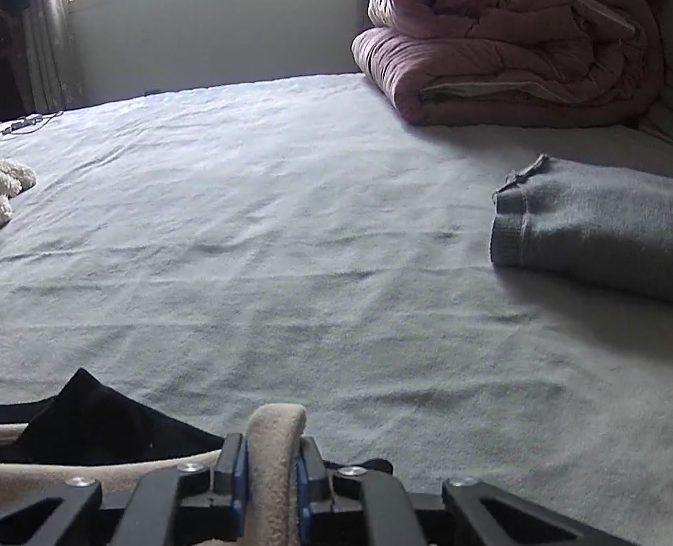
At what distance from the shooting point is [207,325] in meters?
0.313

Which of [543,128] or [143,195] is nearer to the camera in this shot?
[143,195]

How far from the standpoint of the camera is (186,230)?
45.0 cm

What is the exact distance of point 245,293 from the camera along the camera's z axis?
346mm

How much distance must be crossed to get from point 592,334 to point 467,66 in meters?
0.590

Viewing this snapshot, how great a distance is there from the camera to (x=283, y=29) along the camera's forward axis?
221.6cm

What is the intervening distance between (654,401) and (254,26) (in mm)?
2405

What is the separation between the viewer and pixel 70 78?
218.1cm

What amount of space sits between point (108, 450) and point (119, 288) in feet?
0.644

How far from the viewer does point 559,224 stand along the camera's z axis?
0.334 m

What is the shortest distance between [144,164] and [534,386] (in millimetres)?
600

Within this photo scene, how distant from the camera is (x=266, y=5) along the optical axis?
7.107 ft

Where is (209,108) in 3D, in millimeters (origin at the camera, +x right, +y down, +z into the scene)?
(-262, -358, 1027)

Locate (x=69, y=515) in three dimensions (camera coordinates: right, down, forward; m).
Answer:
(-0.041, 0.038, 0.065)

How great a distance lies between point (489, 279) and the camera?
34.5cm

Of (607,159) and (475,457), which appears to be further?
(607,159)

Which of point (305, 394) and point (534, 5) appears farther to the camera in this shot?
point (534, 5)

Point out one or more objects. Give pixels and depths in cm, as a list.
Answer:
- rolled pink quilt [510, 42]: 74.6 cm
- wide bed [266, 224]: 44.8 cm
